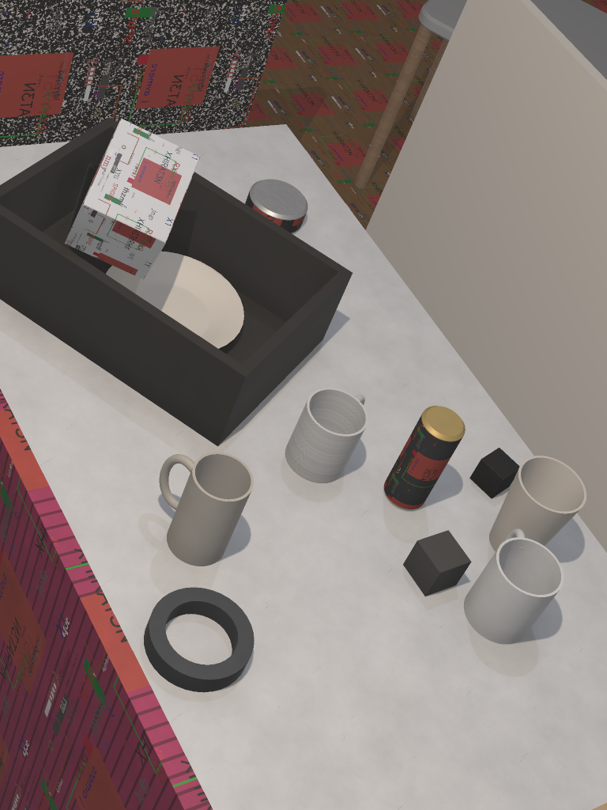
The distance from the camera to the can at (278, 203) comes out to 1.90 m.
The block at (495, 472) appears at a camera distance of 1.66 m.
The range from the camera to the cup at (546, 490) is 1.62 m.
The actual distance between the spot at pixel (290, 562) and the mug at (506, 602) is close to 0.24 m.
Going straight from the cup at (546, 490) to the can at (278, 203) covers 0.57 m.
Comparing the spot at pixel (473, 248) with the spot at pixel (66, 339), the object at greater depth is the spot at pixel (473, 248).
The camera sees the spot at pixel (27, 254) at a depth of 1.59 m.
